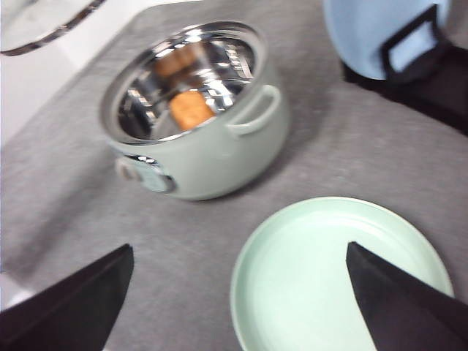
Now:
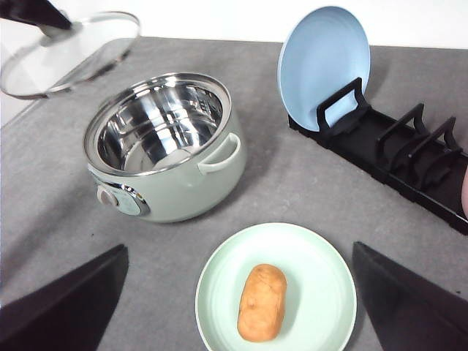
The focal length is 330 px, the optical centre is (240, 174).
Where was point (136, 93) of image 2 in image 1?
[156, 54]
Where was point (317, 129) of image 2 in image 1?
[382, 77]
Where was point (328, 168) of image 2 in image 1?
[398, 126]
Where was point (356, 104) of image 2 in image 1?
[431, 41]
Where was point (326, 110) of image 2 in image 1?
[392, 51]
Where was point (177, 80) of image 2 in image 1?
[201, 32]
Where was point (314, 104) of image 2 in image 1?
[375, 44]
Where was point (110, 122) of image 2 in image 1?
[131, 90]
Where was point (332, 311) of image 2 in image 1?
hidden
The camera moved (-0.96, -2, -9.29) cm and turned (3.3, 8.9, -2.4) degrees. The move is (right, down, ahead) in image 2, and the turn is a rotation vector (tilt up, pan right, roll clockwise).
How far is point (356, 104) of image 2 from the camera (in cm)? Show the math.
Match in image 1: (431, 41)
Lens distortion: small
Corrected for the turn = (431, 41) rotated by (-3.3, -8.9, 2.4) degrees = (369, 78)
Disparity in y = 78 − 104 = -26 px
Pixels from centre = 78 − 174 = -96 px
Depth = (focal length × move down − pixels from centre × move ahead) ÷ disparity = (330 × (-2) − (-96) × (-9.29)) ÷ (-26) = (-660 − 891.84) ÷ (-26) = -1551.84 ÷ (-26) = 59.7 cm
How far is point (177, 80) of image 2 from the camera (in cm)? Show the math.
Match in image 1: (201, 32)
Lens distortion: small
Corrected for the turn = (201, 32) rotated by (-3.3, -8.9, 2.4) degrees = (155, 48)
Disparity in y = 48 − 80 = -32 px
Pixels from centre = 48 − 174 = -126 px
Depth = (focal length × move down − pixels from centre × move ahead) ÷ disparity = (330 × (-2) − (-126) × (-9.29)) ÷ (-32) = (-660 − 1170.54) ÷ (-32) = -1830.54 ÷ (-32) = 57.2 cm
